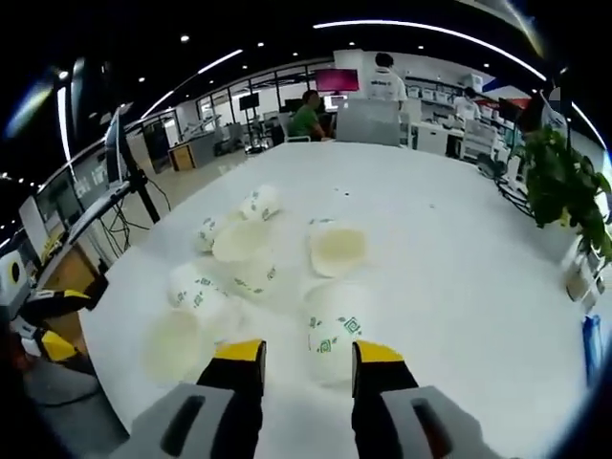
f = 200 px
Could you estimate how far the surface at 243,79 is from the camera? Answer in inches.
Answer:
137.7 in.
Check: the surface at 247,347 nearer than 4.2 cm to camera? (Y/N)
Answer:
N.
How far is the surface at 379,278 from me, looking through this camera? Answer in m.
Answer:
0.259 m.
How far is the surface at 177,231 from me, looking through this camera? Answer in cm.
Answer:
41.7 cm.
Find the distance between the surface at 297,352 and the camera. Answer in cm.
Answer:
19.2 cm.
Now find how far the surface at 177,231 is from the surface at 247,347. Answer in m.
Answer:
0.441 m.
